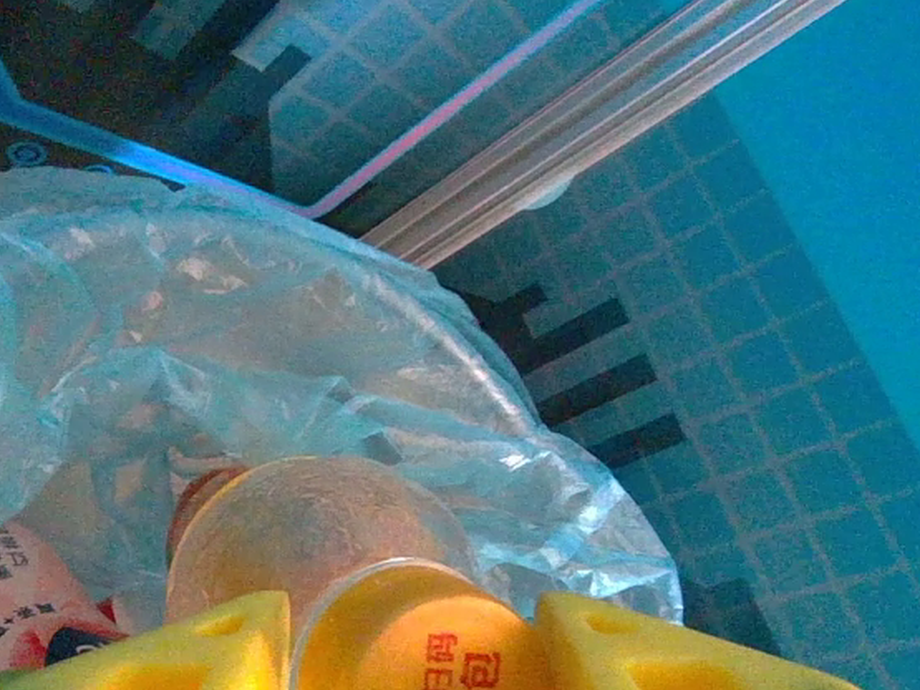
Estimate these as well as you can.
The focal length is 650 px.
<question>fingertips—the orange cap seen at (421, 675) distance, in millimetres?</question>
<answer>15 mm</answer>
